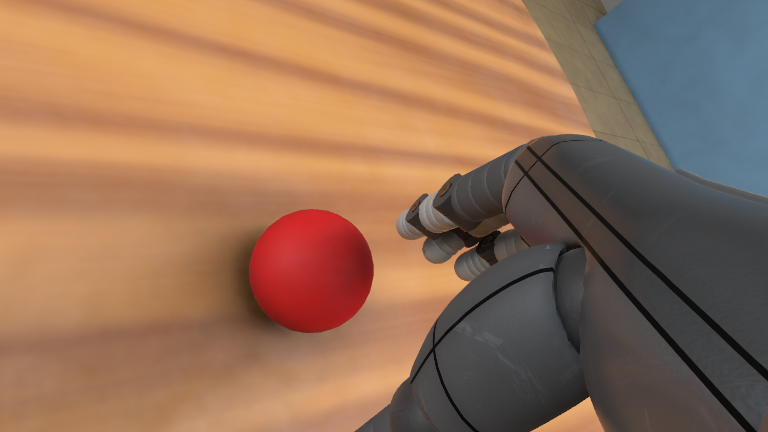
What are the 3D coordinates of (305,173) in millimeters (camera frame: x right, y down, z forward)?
(-42, -23, 268)

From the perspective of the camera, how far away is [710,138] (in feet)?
10.059

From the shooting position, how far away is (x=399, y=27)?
0.398 m

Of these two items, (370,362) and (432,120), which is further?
(432,120)

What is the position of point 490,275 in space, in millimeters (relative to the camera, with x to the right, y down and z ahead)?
(18, 10, 82)

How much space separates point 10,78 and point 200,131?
0.075 m

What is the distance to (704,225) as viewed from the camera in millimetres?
61

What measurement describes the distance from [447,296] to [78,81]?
0.213m

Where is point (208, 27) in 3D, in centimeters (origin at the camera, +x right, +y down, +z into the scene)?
(-9.7, -10.4, 27.3)

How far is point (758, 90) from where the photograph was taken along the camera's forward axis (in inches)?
113.48

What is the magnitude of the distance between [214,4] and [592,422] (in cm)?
34.5

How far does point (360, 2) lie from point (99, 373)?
31.3 centimetres

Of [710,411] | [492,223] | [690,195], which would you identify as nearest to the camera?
[710,411]

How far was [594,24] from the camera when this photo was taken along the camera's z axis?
11.871 ft

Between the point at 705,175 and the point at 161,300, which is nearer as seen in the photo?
the point at 161,300

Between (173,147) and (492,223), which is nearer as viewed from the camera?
(492,223)

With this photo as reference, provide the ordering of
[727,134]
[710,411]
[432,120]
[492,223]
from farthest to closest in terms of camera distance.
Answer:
[727,134] → [432,120] → [492,223] → [710,411]

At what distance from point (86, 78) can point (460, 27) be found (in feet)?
1.124

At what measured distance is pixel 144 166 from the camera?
214 mm

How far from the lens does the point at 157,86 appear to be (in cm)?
23.6

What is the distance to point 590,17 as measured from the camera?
3.682 meters

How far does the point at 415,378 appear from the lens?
0.294 feet

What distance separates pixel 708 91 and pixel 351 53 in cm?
346.8
